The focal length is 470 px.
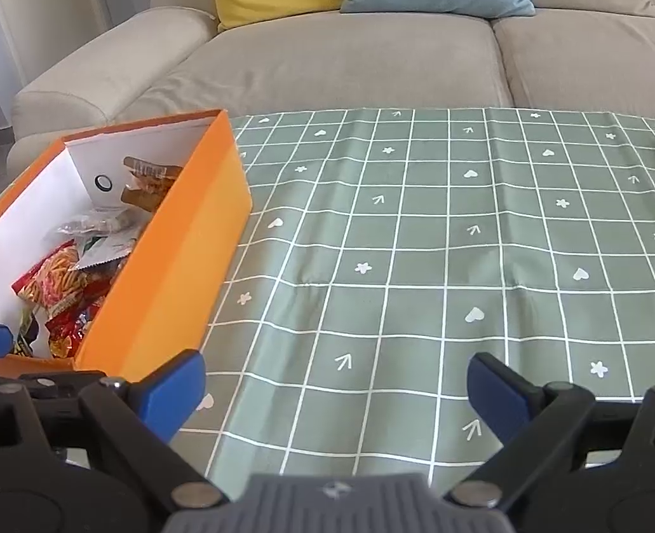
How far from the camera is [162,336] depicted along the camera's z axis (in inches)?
12.42

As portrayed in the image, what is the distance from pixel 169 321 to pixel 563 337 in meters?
0.284

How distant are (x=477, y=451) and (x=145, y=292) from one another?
233 millimetres

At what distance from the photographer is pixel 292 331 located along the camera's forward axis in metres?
0.368

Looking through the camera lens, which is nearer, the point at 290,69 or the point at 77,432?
the point at 77,432

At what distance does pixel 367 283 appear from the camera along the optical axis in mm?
393

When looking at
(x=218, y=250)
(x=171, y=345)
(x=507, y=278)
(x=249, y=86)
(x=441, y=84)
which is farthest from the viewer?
(x=249, y=86)

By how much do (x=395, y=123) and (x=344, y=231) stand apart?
22.1 centimetres

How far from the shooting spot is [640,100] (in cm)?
56.2

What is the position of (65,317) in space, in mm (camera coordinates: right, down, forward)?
(-231, 47, 375)

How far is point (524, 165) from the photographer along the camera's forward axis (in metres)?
0.484

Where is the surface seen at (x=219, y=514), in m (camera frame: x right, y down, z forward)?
(-0.013, 0.031, 0.053)

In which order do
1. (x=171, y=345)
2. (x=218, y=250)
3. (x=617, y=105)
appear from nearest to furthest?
(x=171, y=345)
(x=218, y=250)
(x=617, y=105)

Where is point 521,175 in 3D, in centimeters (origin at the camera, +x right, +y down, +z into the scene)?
(20.5, -9.5, 47.0)

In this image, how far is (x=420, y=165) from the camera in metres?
0.511

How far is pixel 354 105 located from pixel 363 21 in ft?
1.217

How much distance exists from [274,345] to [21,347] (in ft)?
0.694

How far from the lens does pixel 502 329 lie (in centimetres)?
33.4

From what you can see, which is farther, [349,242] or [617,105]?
[617,105]

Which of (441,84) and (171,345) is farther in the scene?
(441,84)

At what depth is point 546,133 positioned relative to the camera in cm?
52.7

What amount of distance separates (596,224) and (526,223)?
0.234ft

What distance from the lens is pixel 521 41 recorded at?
74.1 centimetres
